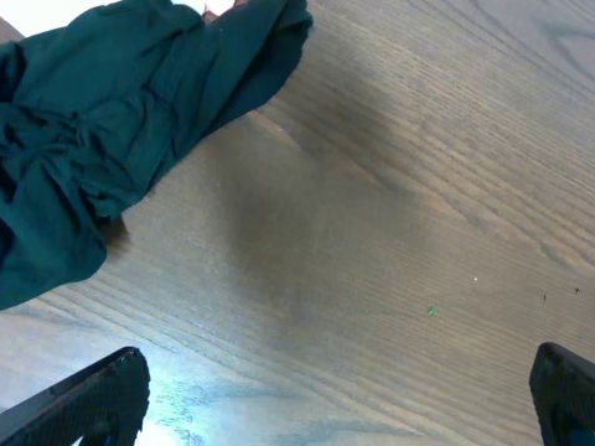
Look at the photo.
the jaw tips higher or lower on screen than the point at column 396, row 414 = higher
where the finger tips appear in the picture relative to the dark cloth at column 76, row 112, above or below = below
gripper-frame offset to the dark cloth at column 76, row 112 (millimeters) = 160 left; 25 up; 185 forward
